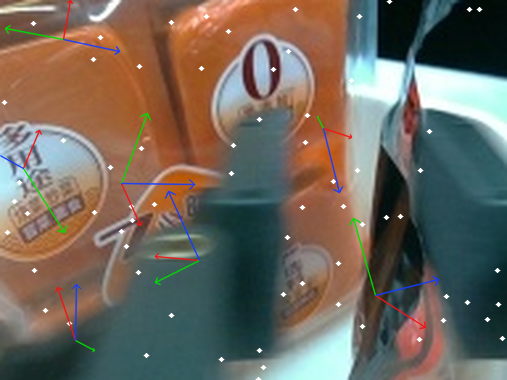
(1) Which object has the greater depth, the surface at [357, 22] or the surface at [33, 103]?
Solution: the surface at [357, 22]
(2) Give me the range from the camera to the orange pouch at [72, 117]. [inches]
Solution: 5.8 inches
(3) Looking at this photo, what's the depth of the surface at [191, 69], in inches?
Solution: 6.3 inches
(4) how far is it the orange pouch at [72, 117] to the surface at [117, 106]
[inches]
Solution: 0.4 inches
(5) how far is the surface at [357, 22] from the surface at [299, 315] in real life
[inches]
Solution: 4.5 inches
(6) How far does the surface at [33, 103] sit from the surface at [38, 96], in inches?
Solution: 0.1 inches
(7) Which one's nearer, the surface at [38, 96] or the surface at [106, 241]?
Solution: the surface at [38, 96]
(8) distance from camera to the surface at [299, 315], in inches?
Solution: 8.9 inches
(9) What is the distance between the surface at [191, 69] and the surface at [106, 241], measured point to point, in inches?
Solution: 2.1 inches
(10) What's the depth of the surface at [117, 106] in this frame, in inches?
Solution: 6.0 inches
